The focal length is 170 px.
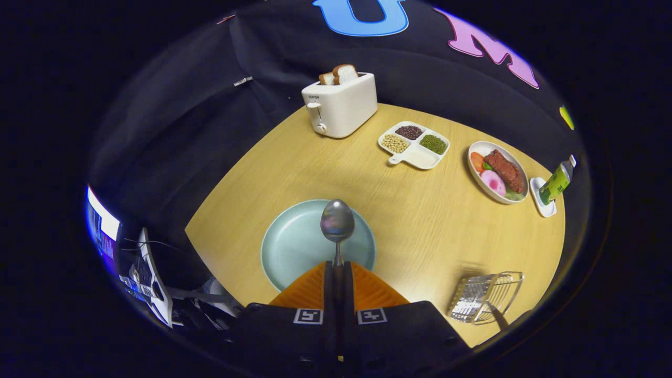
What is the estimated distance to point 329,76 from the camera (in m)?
0.332

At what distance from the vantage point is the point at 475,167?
1.011 ft

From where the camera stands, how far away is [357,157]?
396 millimetres

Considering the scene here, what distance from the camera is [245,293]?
24.0 centimetres

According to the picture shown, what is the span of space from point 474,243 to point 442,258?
7.5cm

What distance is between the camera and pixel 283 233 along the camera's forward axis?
287mm

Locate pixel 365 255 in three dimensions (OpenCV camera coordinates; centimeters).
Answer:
(4.0, 10.5, 24.9)

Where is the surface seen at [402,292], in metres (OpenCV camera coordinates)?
(0.096, 0.169, 0.213)

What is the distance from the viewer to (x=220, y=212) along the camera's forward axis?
363 mm

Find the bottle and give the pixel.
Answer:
[557, 181]

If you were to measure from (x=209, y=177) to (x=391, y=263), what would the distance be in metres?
0.900

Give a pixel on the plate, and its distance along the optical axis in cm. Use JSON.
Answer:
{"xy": [294, 247], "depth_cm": 27.7}

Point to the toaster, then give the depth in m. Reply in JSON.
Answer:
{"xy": [342, 107], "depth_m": 0.351}

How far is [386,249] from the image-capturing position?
26.1cm

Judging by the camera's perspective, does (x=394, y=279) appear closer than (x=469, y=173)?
Yes

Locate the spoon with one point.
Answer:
(336, 223)

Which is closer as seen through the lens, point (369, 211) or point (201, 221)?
point (369, 211)

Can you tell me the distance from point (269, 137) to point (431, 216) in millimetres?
550

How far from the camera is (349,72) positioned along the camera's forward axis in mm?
336

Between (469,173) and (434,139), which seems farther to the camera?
(434,139)
